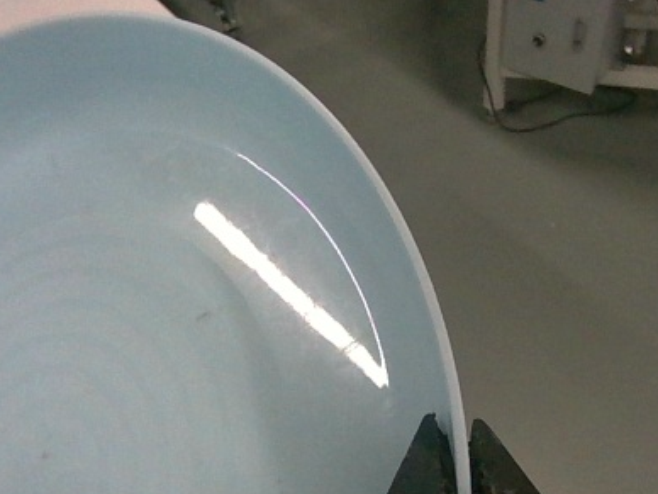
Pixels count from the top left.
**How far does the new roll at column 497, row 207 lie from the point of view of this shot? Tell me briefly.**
I can't spot any new roll.

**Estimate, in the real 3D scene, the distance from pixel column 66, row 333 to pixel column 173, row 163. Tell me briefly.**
Around 41 millimeters.

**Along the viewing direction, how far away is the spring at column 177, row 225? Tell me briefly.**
I can't answer that: there isn't a spring in the photo.

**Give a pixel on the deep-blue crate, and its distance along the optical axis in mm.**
No deep-blue crate in view, so I can't say.

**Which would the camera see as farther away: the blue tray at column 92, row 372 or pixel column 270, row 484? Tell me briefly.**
The blue tray at column 92, row 372 is more distant.

